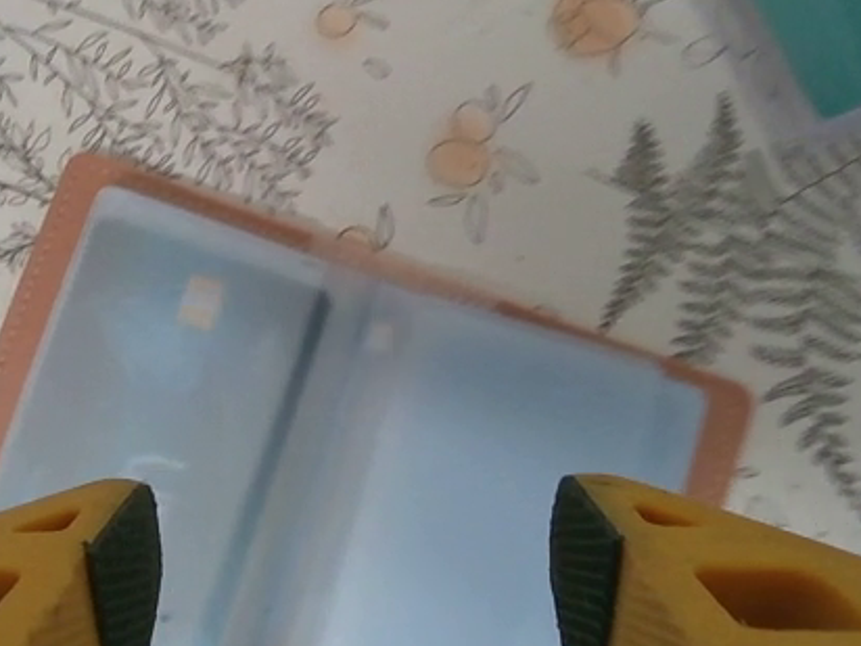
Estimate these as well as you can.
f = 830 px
How far apart sideways are the gripper tips and the small gold chip, and in what direction, in millimeters?
=> From here, 34 millimetres to the left.
Under 50 millimetres from my fingertips to the card holder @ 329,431?
=> No
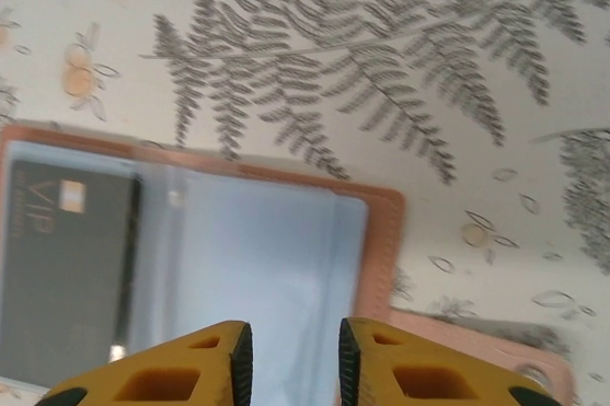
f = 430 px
How far apart sideways are the gripper tips and the card holder @ 271,252, and in what direction, in millimeters?
=> From here, 9 millimetres to the left.
Under 79 millimetres from my fingertips to the dark credit card @ 62,273?
=> No
